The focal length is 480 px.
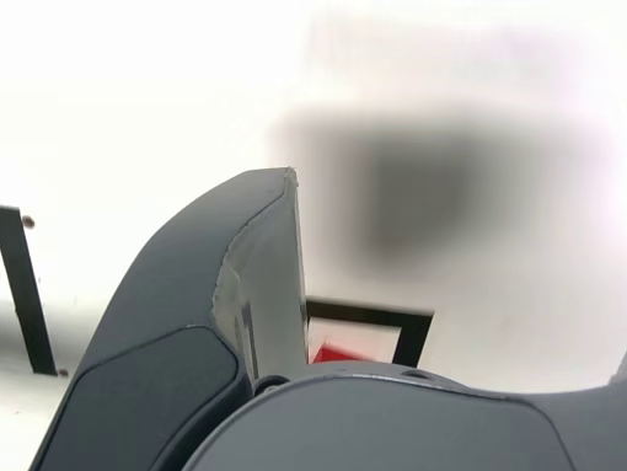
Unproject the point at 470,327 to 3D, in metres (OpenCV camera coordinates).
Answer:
(0.103, 0.060, 0.323)

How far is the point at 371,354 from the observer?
340 millimetres

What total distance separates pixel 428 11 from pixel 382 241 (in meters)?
0.129

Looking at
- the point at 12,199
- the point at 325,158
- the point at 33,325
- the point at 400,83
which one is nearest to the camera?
the point at 400,83

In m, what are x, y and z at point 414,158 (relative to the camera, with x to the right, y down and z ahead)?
(0.055, -0.042, 0.263)

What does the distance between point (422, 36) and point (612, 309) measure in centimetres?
21.2

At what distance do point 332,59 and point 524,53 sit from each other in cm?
9.3

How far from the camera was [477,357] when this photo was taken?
0.337 meters

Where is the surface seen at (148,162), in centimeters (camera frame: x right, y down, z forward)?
(-9.5, -4.2, 27.0)

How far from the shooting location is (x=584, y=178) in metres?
0.265

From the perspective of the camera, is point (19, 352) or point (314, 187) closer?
point (314, 187)

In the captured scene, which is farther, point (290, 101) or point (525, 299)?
point (525, 299)

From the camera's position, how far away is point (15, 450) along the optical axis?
1.375ft

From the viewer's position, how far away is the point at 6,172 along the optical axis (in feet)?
0.907

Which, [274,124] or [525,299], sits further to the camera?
[525,299]

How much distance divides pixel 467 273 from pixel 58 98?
10.18 inches

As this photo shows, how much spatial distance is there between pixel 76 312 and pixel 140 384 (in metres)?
0.303

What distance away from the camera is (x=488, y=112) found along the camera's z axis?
9.77 inches

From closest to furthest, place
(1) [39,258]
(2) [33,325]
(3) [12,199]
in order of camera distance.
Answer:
(3) [12,199], (1) [39,258], (2) [33,325]

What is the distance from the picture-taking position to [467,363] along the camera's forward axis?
13.38 inches

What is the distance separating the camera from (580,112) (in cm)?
24.7

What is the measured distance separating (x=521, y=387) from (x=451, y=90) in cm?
22.4

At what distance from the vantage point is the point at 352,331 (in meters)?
0.329
